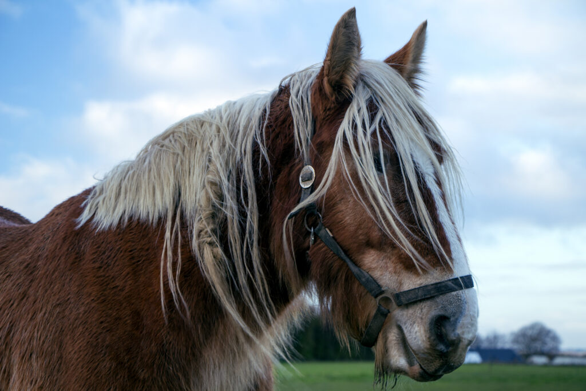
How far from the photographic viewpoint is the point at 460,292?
6.99 feet

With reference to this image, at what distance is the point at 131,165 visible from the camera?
118 inches

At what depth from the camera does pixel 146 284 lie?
8.23 feet

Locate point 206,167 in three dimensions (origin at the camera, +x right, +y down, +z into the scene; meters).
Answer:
(-0.49, -0.16, 2.71)

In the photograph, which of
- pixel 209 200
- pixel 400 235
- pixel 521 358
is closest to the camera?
pixel 400 235

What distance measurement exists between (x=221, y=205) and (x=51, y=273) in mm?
1016

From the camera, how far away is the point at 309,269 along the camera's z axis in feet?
8.56

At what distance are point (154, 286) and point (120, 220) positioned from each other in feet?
1.61

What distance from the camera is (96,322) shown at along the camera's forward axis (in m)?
2.41

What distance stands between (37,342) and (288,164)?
164cm

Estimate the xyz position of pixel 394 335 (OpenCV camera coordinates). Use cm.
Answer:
(48, 67, 225)

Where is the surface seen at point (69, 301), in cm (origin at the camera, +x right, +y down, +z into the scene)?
(-117, 56, 250)

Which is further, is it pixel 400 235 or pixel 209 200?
pixel 209 200

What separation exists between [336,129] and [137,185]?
1225mm

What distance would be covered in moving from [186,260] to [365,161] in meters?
1.08

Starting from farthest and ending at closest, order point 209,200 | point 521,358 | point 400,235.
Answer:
point 521,358 > point 209,200 > point 400,235

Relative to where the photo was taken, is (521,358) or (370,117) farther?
(521,358)

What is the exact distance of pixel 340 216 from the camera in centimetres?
239

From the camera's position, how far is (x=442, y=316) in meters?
2.11

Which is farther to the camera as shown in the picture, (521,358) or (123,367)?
(521,358)

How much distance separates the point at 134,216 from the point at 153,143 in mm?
535

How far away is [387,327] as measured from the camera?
2.29 meters

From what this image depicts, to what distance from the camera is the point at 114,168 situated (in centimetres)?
309
